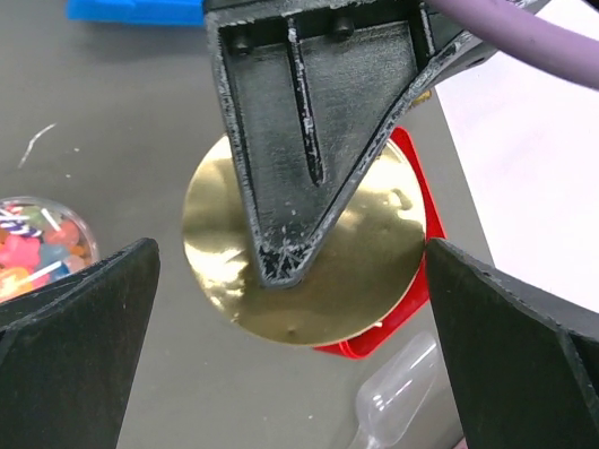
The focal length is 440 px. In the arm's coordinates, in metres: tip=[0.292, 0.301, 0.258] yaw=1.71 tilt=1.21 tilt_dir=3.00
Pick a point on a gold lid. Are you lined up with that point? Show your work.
Gold lid: pixel (371, 273)
Going straight down, the gripper lands at: (291, 247)
Gap right in the picture ≈ 0.021 m
Gap up in the picture ≈ -0.009 m
Picture right, in the arm's axes = (cos(yaw), sin(yaw)) = (cos(1.71), sin(1.71)) = (-0.139, 0.990)
Picture up, in the arm's axes = (-sin(yaw), cos(yaw)) = (-0.990, -0.139)
Move = gap right · picture right + gap up · picture up = 0.021 · (-0.139, 0.990) + (-0.009) · (-0.990, -0.139) = (0.006, 0.022) m
Goal = tip + move = (0.292, 0.301) + (0.006, 0.022) = (0.298, 0.323) m
Length of the move = √(0.006² + 0.022²) = 0.023 m
Lined up (within 0.02 m)? 0.023 ≥ 0.02, so no
